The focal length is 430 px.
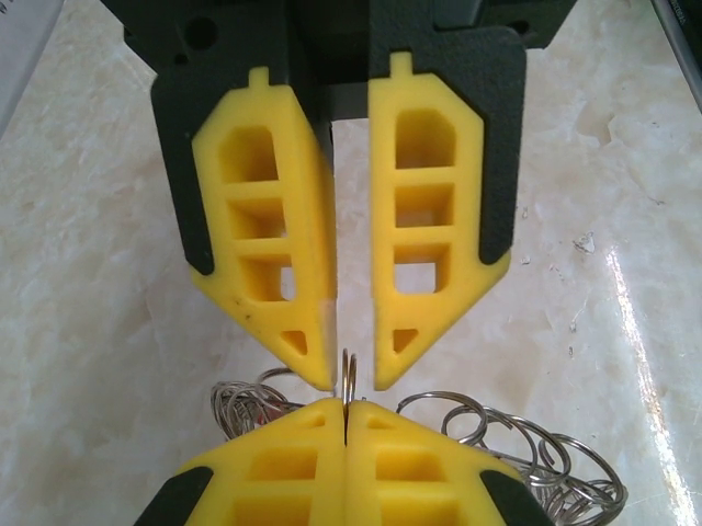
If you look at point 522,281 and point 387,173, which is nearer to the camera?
point 387,173

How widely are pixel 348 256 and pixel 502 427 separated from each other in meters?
0.161

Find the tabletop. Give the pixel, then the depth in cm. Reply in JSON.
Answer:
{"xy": [614, 219], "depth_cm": 30.4}

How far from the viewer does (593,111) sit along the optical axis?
34.7cm

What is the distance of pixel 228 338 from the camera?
33.2 centimetres

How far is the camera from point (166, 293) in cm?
36.3

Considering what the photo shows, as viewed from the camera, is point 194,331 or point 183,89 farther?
point 194,331

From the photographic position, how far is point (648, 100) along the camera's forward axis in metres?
0.340

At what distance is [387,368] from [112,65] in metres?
0.593

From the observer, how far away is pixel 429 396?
28.0 cm

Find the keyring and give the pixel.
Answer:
(527, 455)

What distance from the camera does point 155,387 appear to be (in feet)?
1.073

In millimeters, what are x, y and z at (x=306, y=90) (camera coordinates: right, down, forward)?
(-8, -39, 94)

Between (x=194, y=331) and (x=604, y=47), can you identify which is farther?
(x=604, y=47)

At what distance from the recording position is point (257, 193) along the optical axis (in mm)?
81

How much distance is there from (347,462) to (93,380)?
34.6cm

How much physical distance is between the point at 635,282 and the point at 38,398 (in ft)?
1.493

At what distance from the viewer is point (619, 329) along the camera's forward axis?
27.3 cm

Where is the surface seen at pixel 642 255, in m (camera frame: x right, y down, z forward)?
(0.202, -0.007, 0.289)
